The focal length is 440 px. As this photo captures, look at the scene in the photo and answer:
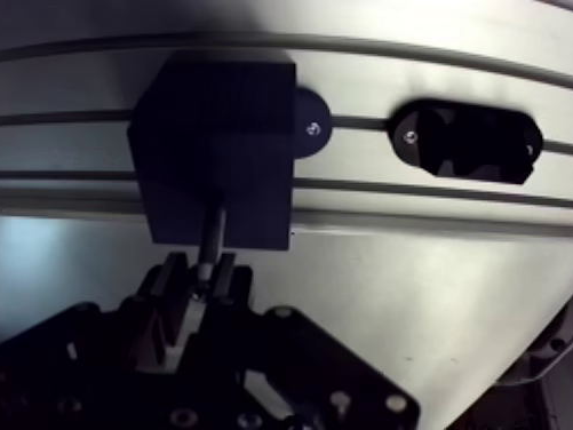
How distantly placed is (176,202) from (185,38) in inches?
3.69

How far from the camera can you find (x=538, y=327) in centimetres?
39.5

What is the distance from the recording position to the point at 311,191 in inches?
11.73

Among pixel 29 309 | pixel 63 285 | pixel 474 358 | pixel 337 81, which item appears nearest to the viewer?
pixel 337 81

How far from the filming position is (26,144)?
27.1cm

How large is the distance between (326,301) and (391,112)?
18.3cm

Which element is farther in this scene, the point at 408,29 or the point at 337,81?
the point at 337,81

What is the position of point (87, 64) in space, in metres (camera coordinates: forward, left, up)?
(0.230, 0.117, 0.090)

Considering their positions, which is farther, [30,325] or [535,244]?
[30,325]

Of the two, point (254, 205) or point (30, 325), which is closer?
point (254, 205)

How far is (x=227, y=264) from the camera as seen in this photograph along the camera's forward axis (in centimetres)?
16.2

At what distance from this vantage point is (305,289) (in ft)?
1.18

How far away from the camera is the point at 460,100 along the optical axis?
240mm

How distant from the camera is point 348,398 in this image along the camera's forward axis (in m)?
0.09

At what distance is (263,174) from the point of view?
197 mm

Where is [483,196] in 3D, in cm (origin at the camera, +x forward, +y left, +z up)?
(29.5, -14.2, 1.4)

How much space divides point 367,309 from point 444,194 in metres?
0.13

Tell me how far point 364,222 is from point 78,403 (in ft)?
0.82

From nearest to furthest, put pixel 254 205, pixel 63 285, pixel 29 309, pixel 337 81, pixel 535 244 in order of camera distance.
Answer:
pixel 254 205, pixel 337 81, pixel 535 244, pixel 63 285, pixel 29 309

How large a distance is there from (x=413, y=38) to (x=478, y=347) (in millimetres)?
344

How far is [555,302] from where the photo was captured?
0.36 metres

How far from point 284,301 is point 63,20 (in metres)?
0.28

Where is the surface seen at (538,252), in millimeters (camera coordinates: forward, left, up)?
(318, -207, -29)
